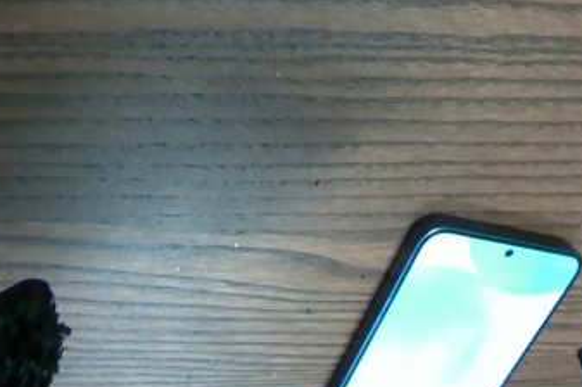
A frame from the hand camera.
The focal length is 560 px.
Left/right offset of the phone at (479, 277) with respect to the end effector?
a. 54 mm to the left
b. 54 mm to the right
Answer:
b. 54 mm to the right
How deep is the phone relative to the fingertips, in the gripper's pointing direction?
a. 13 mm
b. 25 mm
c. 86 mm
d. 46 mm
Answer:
c. 86 mm
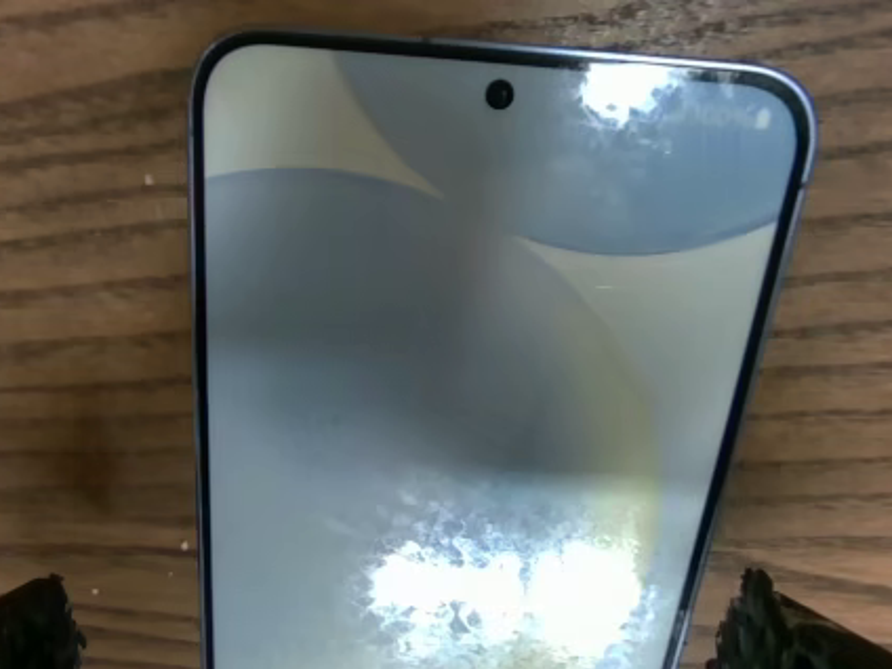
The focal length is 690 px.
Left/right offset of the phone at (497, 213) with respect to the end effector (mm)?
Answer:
12 mm to the right
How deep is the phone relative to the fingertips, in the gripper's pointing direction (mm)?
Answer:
17 mm
